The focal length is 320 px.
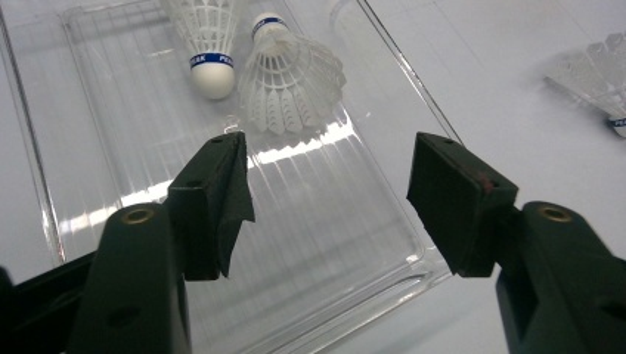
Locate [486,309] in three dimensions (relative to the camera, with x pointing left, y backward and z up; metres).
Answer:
(-0.103, -0.190, -0.079)

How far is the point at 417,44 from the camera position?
0.839 ft

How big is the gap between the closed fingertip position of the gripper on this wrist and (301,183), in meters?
0.09

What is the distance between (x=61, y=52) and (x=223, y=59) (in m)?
0.12

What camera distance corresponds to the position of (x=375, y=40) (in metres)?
0.25

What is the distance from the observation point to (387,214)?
0.662ft

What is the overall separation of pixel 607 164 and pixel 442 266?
164 mm

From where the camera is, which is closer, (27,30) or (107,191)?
(107,191)

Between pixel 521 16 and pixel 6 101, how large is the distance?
0.40 metres

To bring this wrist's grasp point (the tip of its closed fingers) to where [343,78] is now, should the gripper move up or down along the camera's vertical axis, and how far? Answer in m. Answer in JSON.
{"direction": "up", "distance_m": 0.053}

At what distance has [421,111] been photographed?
234mm

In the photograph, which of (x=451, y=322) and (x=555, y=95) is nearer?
(x=451, y=322)

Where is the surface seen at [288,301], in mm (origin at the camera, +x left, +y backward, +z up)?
(14, -176, -68)

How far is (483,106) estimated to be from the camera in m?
0.24

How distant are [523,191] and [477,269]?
0.17m

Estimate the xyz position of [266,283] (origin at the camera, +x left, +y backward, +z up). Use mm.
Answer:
(26, -177, -59)

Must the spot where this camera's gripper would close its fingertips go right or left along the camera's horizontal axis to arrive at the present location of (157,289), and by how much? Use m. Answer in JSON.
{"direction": "left", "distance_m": 0.032}

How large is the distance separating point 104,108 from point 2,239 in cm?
8.9

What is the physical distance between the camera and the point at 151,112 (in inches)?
8.01

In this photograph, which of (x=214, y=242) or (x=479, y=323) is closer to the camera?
(x=214, y=242)

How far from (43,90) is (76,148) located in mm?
47

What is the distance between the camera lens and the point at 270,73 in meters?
0.21

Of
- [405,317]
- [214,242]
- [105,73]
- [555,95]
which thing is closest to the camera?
[214,242]

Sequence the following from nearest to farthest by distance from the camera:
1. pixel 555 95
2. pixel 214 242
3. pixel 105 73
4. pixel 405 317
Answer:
pixel 214 242 < pixel 405 317 < pixel 105 73 < pixel 555 95

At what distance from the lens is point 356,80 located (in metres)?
0.23

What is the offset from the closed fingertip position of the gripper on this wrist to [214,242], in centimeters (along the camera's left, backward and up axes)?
(3.0, 2.7, -2.1)

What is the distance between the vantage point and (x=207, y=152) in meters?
0.10
